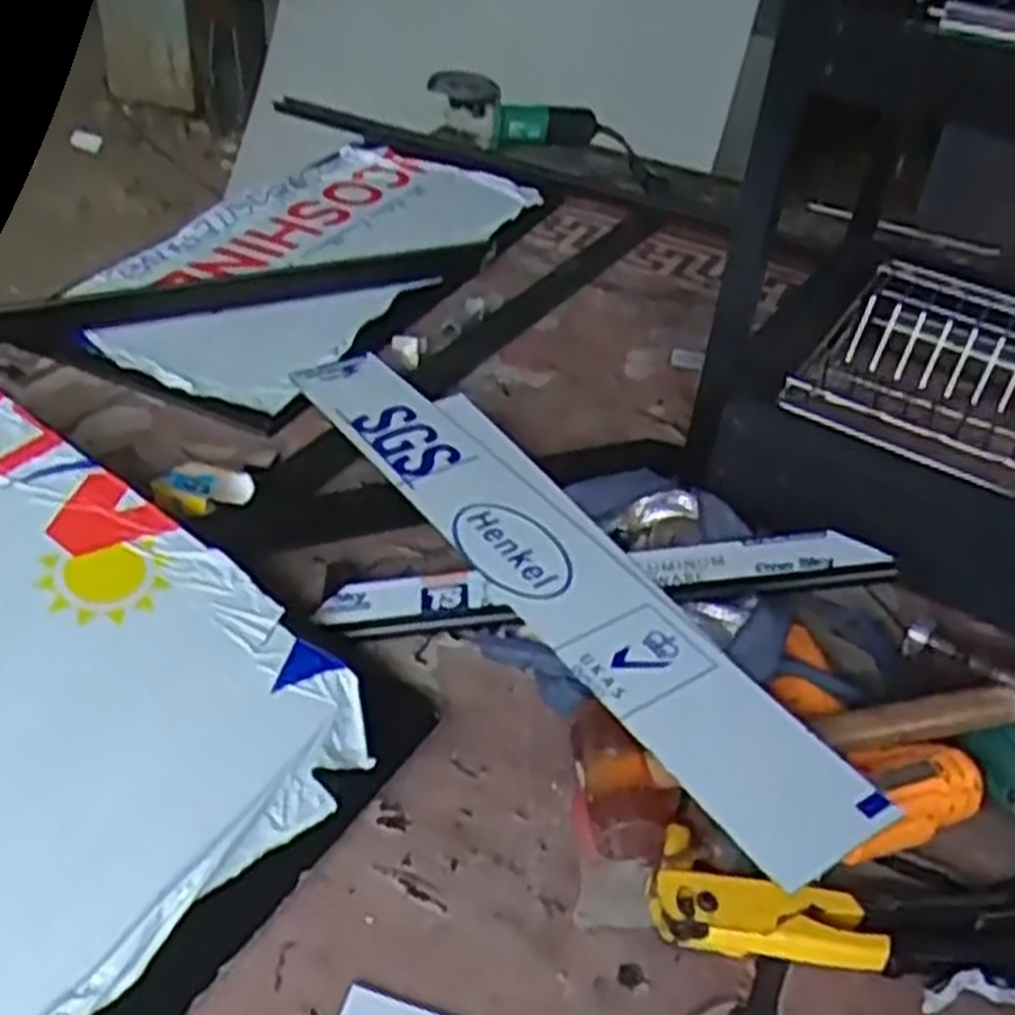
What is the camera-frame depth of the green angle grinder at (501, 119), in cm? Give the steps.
Edges: (426, 87), (592, 141)
Actual span across the line of sight ≈ 27.7 cm
Span in pixels = √((592 - 426)² + (141 - 87)²) = 175 px
Focal length ≈ 1020 px
Depth = focal length · actual span / span in pixels = 1020 · 27.7 / 175 = 161.5 cm
